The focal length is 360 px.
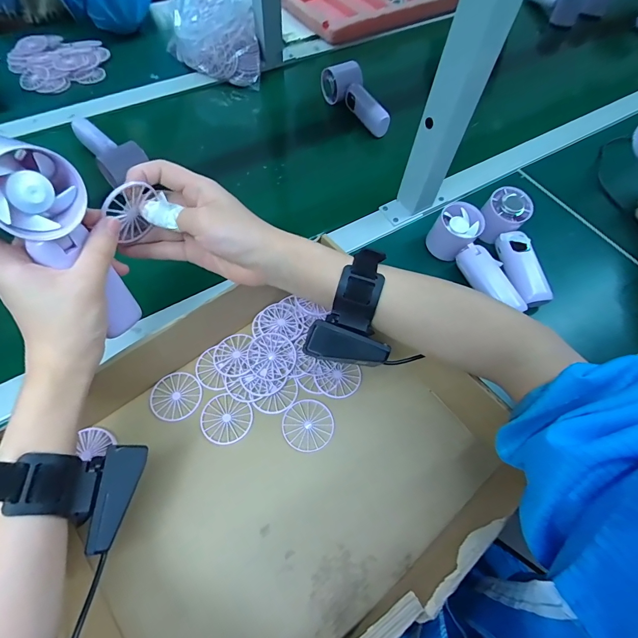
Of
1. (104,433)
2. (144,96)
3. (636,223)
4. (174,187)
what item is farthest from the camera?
(144,96)

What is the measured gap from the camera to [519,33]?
919mm

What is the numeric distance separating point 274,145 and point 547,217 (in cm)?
57.6

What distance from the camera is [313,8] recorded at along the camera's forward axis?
28.54 inches

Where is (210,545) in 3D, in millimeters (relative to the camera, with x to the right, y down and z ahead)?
(-95, 199, 312)

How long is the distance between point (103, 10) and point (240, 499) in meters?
0.85

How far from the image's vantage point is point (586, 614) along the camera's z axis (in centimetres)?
17.6

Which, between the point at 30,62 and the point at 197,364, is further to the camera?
the point at 30,62

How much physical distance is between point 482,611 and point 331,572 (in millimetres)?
119

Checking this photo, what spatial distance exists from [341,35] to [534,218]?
51.3cm

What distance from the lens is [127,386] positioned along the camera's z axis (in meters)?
0.36

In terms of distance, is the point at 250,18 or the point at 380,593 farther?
the point at 250,18

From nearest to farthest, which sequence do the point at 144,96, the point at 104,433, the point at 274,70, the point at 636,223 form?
the point at 104,433 < the point at 636,223 < the point at 144,96 < the point at 274,70

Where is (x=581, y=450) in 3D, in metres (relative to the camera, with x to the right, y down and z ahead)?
(0.145, 0.073, 0.196)

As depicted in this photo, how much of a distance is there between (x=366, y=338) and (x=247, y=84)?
57.6cm

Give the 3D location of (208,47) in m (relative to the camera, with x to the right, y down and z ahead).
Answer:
(-0.193, -0.473, 0.620)

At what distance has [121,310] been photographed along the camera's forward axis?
0.991ft

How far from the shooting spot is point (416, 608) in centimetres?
24.0

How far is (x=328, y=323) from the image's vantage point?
0.30m

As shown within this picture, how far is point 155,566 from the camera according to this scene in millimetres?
303

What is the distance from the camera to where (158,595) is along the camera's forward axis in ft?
0.96

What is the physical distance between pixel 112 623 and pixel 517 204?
59.2 centimetres
